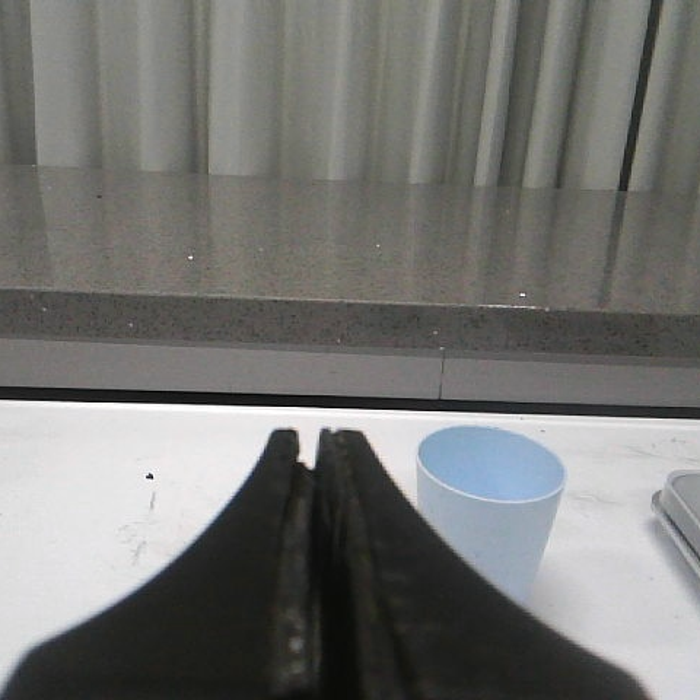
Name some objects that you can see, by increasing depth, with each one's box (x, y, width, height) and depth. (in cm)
- black object: [0, 430, 648, 270], 9.6 cm
- light blue cup: [417, 426, 149, 176], 41.2 cm

